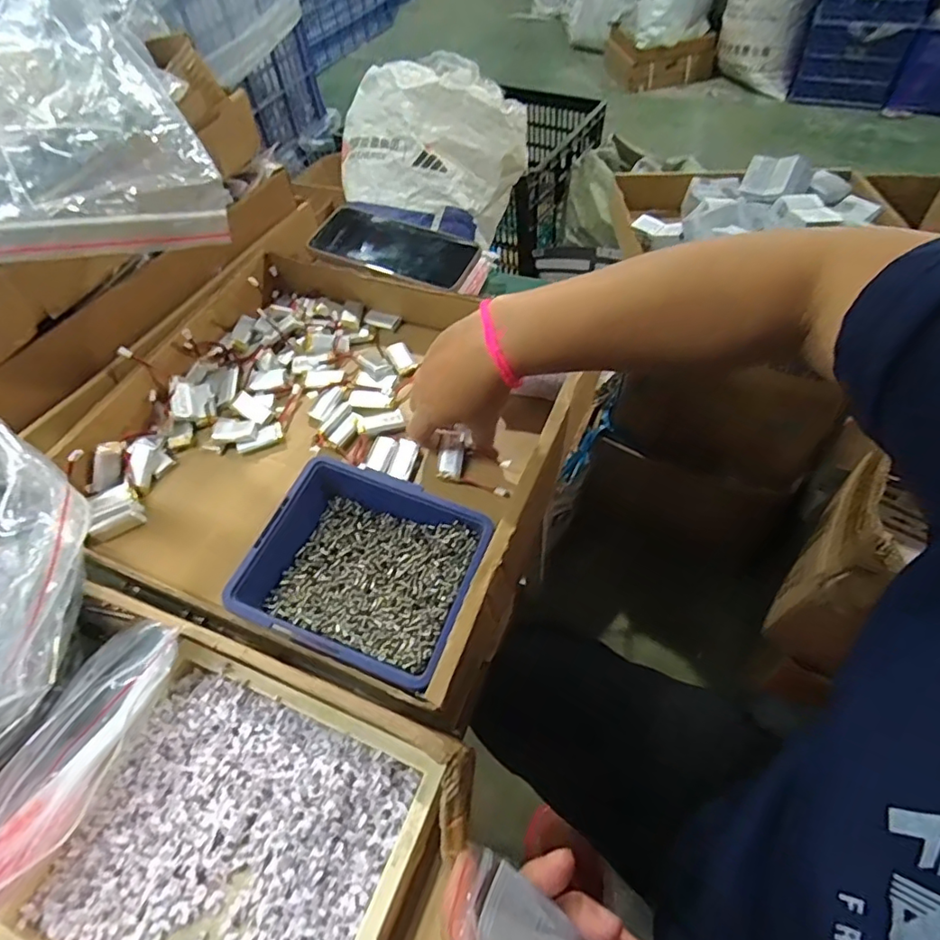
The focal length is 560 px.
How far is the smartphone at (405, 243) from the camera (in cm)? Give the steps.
Edge pixels: (322, 226), (471, 270)
True span parallel to the image plane: about 15.8 cm
Span in pixels = sqrt((471 - 322)^2 + (270 - 226)^2) = 155 px
Distance = focal length * true span / span in pixels = 560 * 15.8 / 155 = 57.1 cm
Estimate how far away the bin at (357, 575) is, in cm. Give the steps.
Edge pixels: (265, 527), (459, 611)
True span parallel to the image plane: about 14.3 cm
Span in pixels = sqrt((459 - 265)^2 + (611 - 527)^2) = 211 px
Distance = focal length * true span / span in pixels = 560 * 14.3 / 211 = 38.0 cm
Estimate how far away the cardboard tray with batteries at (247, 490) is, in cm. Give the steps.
Edge pixels: (59, 403), (509, 616)
True span parallel to the image plane: about 41.6 cm
Span in pixels = sqrt((509 - 59)^2 + (616 - 403)^2) = 498 px
Distance = focal length * true span / span in pixels = 560 * 41.6 / 498 = 46.8 cm
